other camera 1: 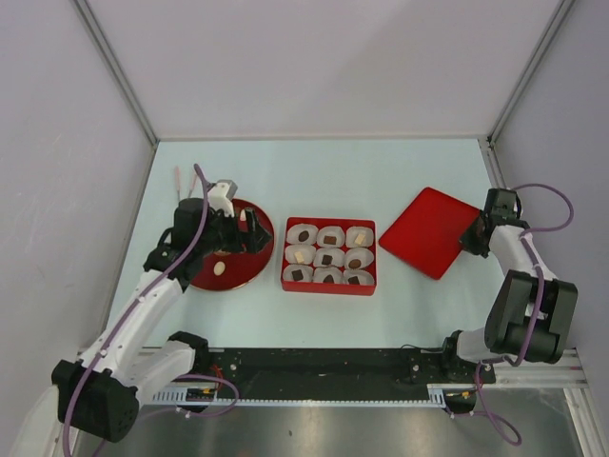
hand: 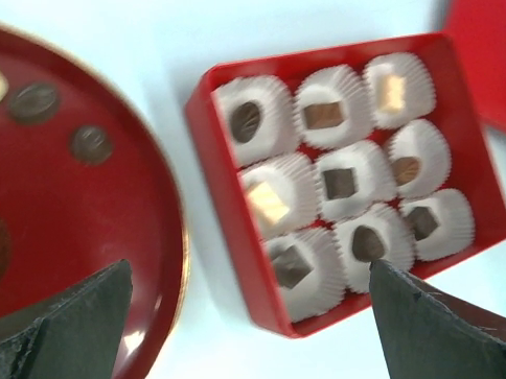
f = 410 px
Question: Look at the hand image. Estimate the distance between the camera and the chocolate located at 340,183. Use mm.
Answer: Roughly 361 mm.

